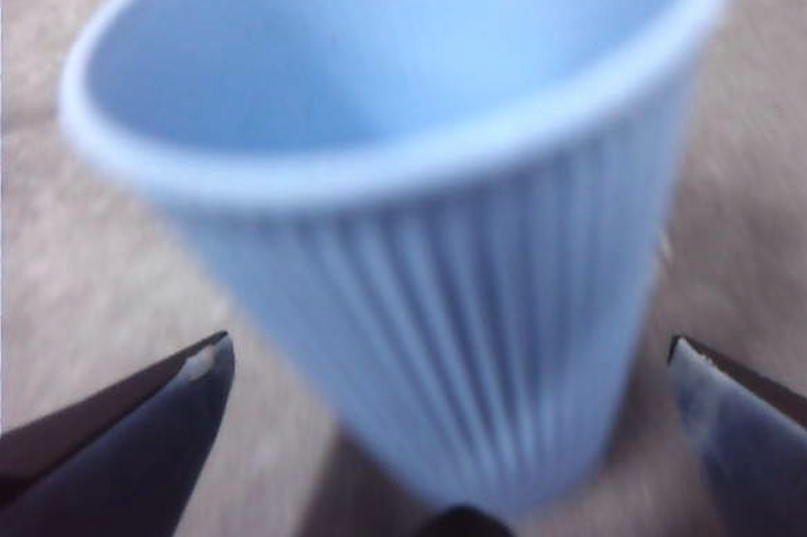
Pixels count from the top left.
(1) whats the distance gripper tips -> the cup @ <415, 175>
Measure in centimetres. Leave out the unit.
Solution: 8.7
